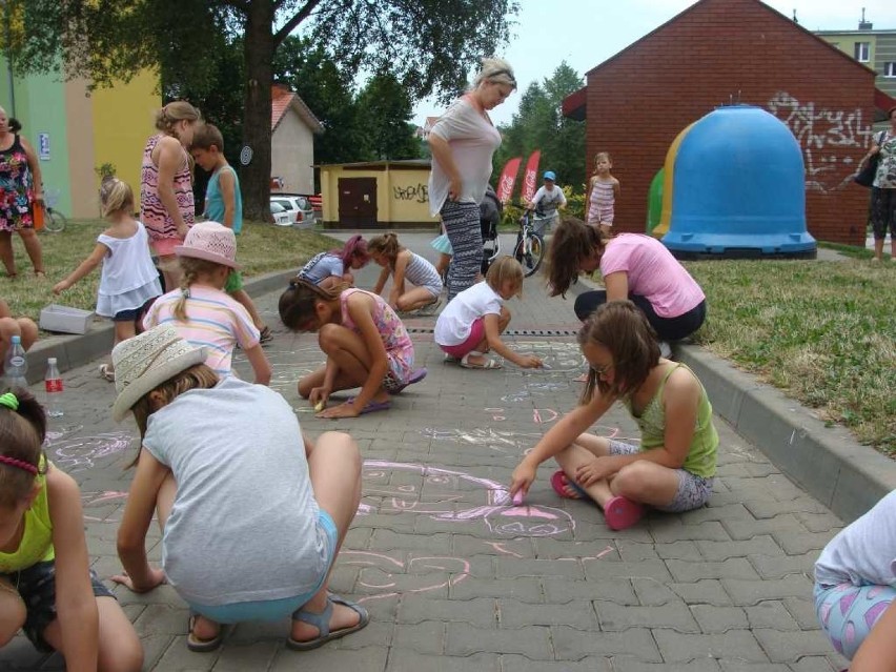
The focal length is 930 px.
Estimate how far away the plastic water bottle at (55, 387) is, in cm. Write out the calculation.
Edges: (54, 357), (54, 417)
Physical size ~ 34.3 cm
Size in pixels = 417 - 357 = 60 px
Distance from the camera = focal length * physical size / size in pixels = 930 * 34.3 / 60 = 531.6 cm
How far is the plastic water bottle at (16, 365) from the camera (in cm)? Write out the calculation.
Edges: (13, 335), (14, 389)
Physical size ~ 29.0 cm
Size in pixels = sqrt((14 - 13)**2 + (389 - 335)**2) = 54 px
Distance from the camera = focal length * physical size / size in pixels = 930 * 29.0 / 54 = 499.4 cm
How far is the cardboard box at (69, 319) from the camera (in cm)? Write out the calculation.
Edges: (39, 314), (91, 324)
Physical size ~ 38.6 cm
Size in pixels = sqrt((91 - 39)**2 + (324 - 314)**2) = 53 px
Distance from the camera = focal length * physical size / size in pixels = 930 * 38.6 / 53 = 677.3 cm
